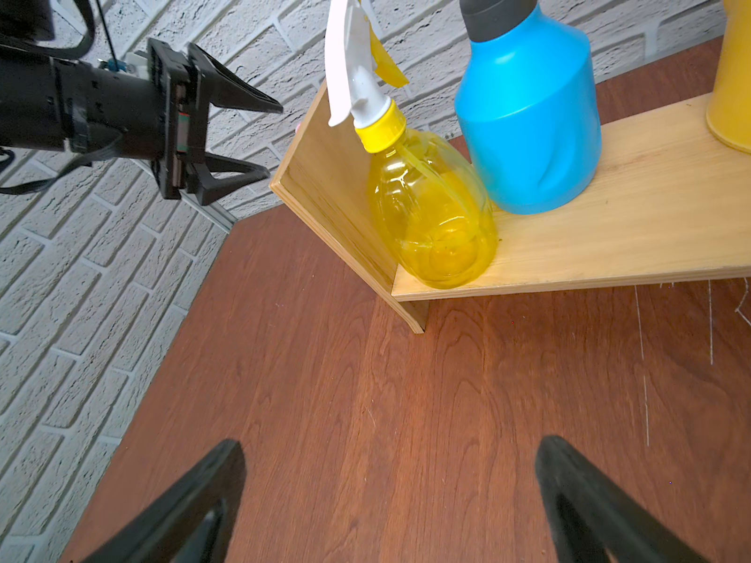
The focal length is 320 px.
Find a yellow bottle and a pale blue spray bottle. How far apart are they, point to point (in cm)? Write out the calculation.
Yellow bottle: at (432, 212), depth ≈ 22.9 cm
Pale blue spray bottle: at (526, 96), depth ≈ 20.1 cm
Difference in the image plane ≈ 8.5 cm
Depth difference = 22.9 − 20.1 = 2.8 cm
Total distance = √(difference in the image plane² + depth difference²) = √(8.5² + 2.8²) = 8.9 cm
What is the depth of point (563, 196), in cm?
25.5
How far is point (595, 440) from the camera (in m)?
0.241
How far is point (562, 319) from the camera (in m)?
0.300
